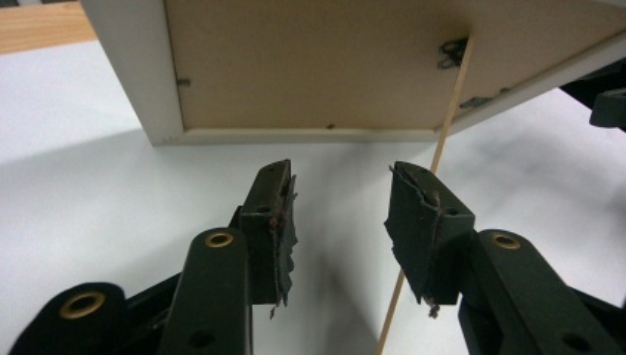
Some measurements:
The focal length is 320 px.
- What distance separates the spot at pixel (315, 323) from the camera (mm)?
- 186 mm
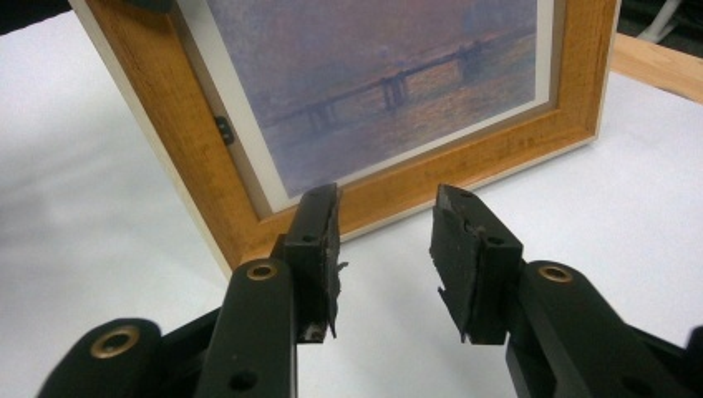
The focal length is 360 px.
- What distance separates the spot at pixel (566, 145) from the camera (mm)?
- 230 mm
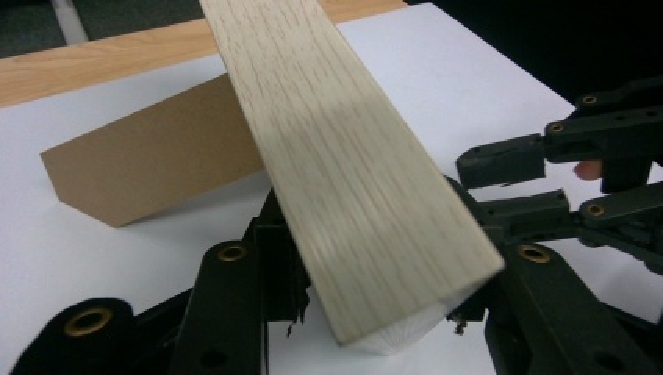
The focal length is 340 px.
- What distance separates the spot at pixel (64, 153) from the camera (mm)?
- 200 mm
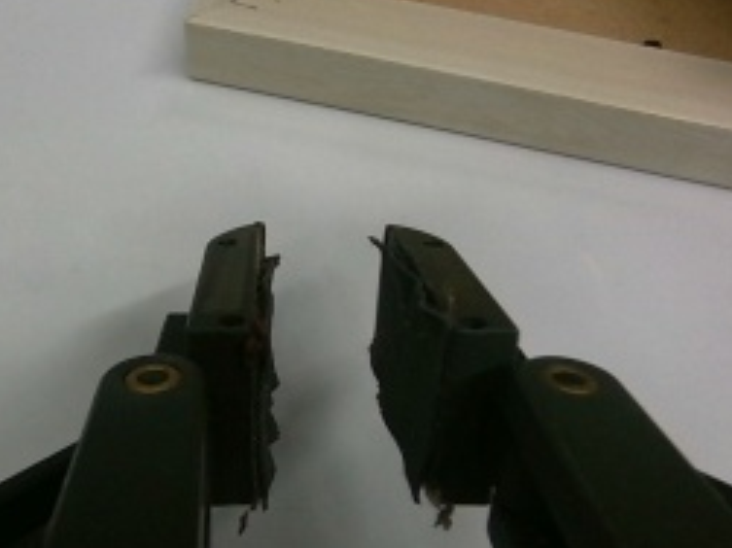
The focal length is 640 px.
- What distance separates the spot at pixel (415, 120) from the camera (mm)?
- 163 mm
